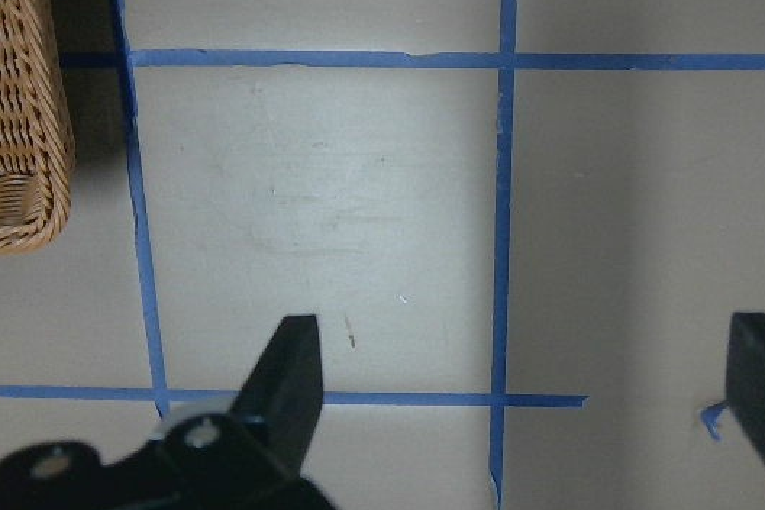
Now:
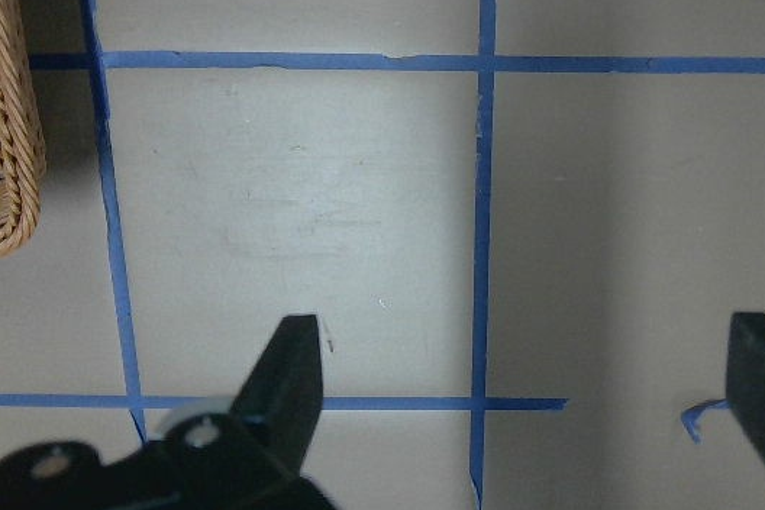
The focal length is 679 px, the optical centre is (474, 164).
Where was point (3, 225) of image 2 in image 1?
[35, 219]
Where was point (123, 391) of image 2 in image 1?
[149, 384]
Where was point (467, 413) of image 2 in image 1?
[487, 409]
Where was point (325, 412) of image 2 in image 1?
[345, 407]
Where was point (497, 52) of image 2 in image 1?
[518, 50]
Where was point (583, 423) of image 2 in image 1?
[603, 421]
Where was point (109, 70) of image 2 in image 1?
[137, 68]
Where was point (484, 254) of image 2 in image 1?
[504, 250]
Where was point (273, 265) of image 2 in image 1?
[296, 261]
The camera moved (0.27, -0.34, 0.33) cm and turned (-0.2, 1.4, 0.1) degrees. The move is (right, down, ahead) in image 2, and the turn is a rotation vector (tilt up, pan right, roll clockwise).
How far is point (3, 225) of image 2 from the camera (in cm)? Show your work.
Match in image 1: (35, 219)
Lens distortion: small
With the camera's turn undone = (35, 219) rotated by (0.2, -1.4, -0.1) degrees = (11, 218)
Parallax in x = 11 - 3 = 8 px, too small to triangulate
Depth by eye ≈ 37.9 cm
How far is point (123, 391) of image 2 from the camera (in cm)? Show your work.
Match in image 1: (149, 384)
Lens distortion: small
With the camera's turn undone = (149, 384) rotated by (0.2, -1.4, -0.1) degrees = (129, 385)
Parallax in x = 129 - 123 = 6 px, too small to triangulate
Depth by eye ≈ 47.6 cm
